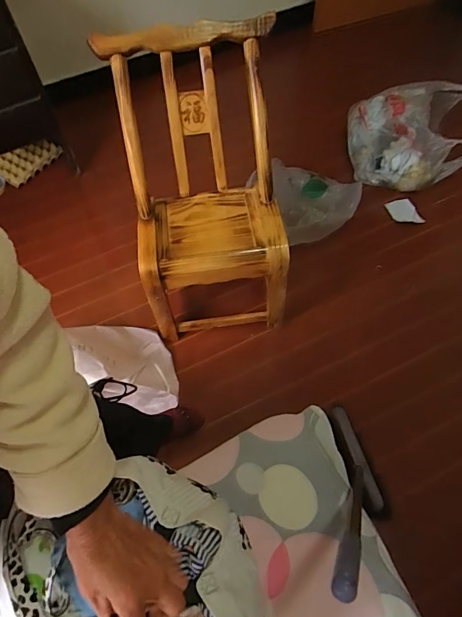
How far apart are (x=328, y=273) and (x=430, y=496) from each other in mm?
705

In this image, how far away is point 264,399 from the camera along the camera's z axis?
1.150 m

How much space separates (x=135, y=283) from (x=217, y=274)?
421 millimetres

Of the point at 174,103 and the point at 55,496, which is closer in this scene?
the point at 55,496

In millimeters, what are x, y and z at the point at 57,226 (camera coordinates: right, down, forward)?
(-709, -335, 1621)

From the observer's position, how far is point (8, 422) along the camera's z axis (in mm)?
303

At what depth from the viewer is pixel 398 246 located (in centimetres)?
135.6

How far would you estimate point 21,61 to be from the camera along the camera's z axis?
125.1 centimetres

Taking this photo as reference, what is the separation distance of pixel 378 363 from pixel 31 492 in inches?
40.45

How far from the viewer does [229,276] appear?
1.051m

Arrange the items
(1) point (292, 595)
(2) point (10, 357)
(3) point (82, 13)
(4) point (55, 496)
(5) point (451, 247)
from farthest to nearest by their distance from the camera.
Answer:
1. (3) point (82, 13)
2. (5) point (451, 247)
3. (1) point (292, 595)
4. (4) point (55, 496)
5. (2) point (10, 357)

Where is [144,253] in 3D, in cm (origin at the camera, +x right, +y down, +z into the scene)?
(-21.8, -13.9, 100.8)

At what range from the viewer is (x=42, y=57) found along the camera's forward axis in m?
1.638

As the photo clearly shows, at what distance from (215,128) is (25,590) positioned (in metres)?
0.973

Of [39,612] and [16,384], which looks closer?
[16,384]

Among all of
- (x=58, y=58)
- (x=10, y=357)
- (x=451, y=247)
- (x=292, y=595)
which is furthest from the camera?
(x=58, y=58)

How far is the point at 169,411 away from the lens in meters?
1.104

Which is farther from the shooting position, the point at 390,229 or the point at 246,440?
the point at 390,229

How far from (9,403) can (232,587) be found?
1.032 ft

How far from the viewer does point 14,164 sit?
63.99 inches

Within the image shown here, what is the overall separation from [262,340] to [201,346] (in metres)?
0.192

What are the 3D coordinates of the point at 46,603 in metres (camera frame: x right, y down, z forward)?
(-0.196, 0.312, 0.410)

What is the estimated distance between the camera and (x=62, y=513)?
0.332 metres
